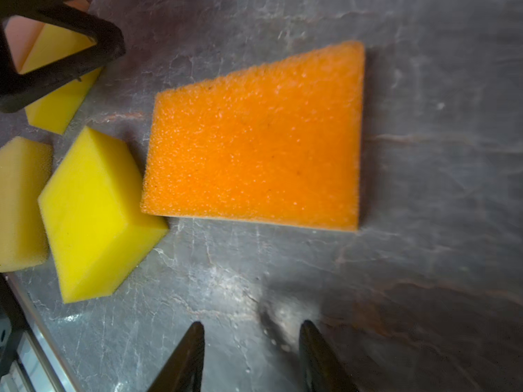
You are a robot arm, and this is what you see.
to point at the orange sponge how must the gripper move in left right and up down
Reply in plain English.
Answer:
Centering the claw on the orange sponge means moving it 5 millimetres to the right and 60 millimetres up.
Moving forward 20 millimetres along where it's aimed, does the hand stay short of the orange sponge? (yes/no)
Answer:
yes
